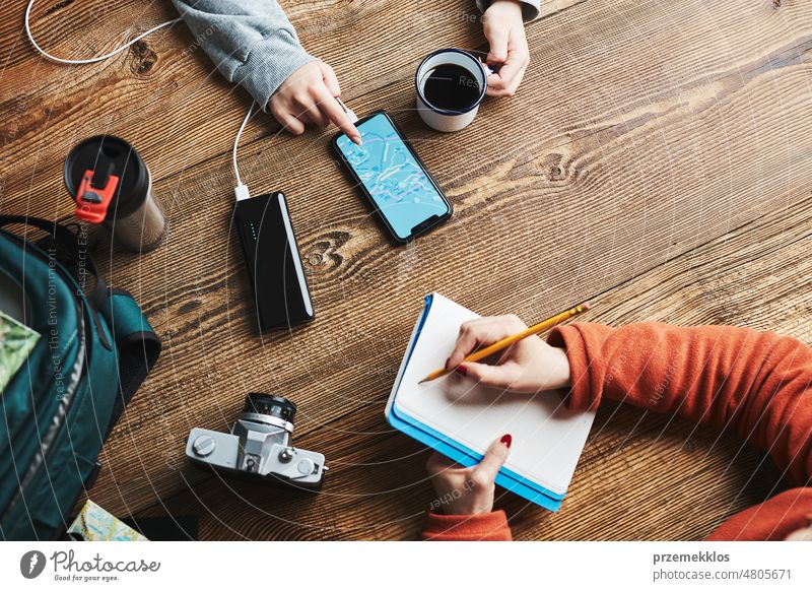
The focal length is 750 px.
How wide is the black power bank at (273,261) where the fingers would close on it?
58 mm
How wide is the yellow pencil at (514,338) where the fingers would close on it?
7 mm
Can you estimate how long the yellow pencil at (514,338) is?
195 mm
Please tell me how long the open notebook at (483,413) is.
219 mm
Estimate the actual length of the vintage film camera at (259,446).
137 mm
